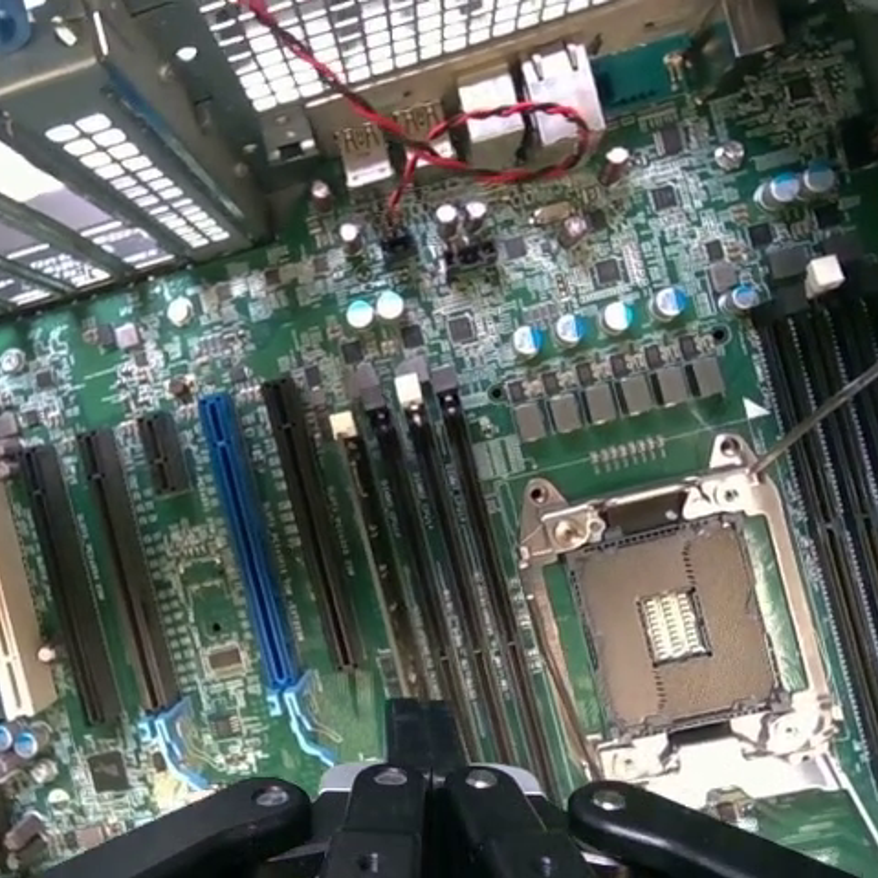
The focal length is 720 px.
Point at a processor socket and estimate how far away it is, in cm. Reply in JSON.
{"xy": [675, 624], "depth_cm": 21.3}
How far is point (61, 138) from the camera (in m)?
0.14
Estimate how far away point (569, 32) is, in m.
0.18
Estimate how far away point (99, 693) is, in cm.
22.6
